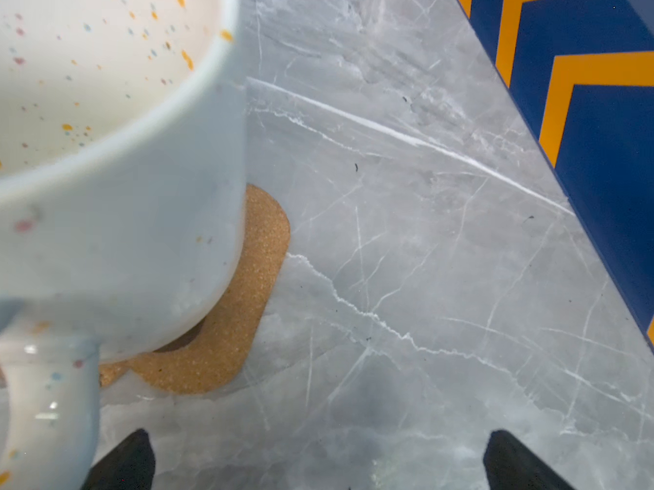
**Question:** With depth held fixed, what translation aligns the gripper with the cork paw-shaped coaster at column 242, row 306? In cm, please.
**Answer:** Approximately 3.4 centimetres left and 0.7 centimetres up.

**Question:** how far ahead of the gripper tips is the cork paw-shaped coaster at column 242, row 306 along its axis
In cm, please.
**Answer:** 5.6 centimetres or so.

